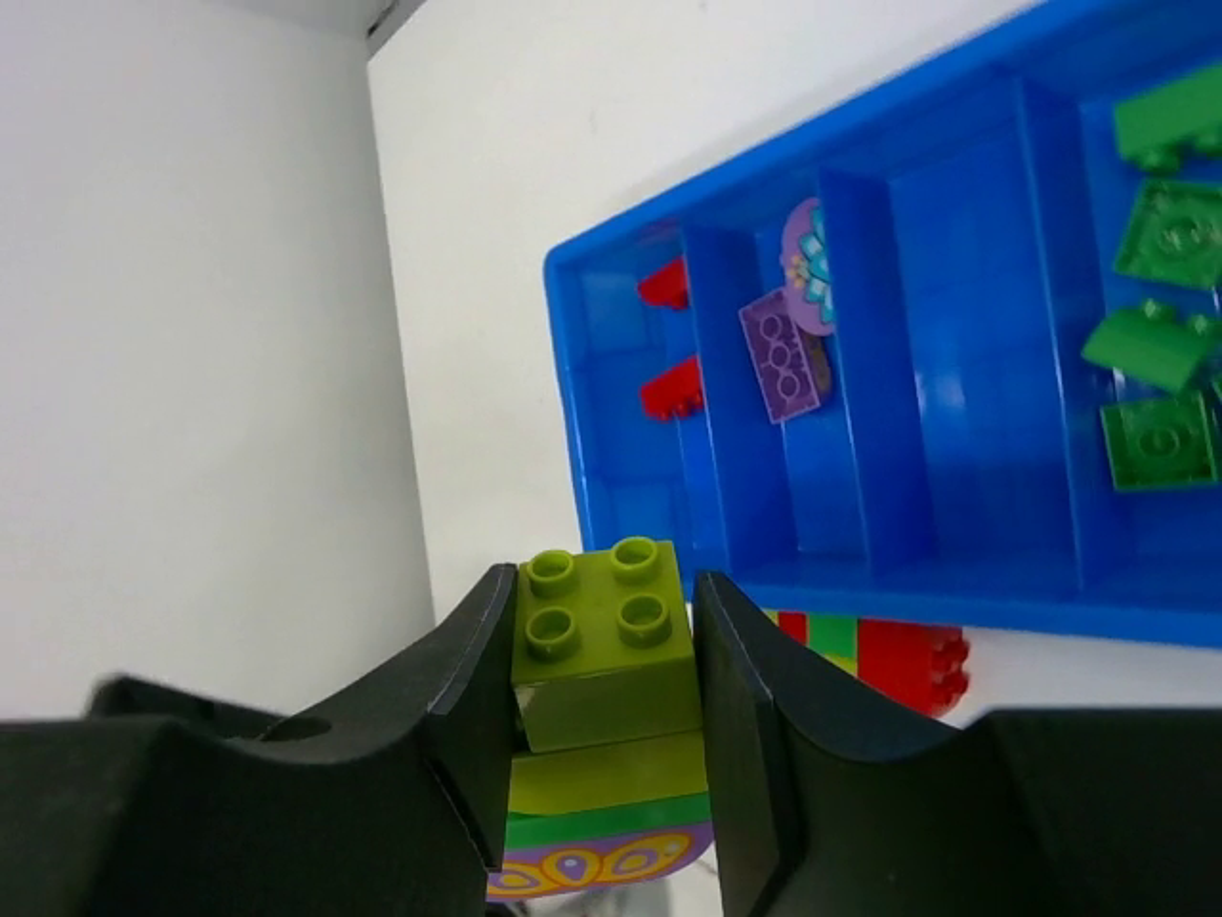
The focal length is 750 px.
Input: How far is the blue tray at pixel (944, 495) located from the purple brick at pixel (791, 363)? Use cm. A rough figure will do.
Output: Estimated: 10 centimetres.
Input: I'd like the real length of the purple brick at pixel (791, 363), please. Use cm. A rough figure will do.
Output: close to 6 centimetres
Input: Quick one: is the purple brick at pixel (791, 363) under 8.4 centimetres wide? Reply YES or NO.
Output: YES
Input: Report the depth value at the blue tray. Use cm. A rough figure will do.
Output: About 35 centimetres.
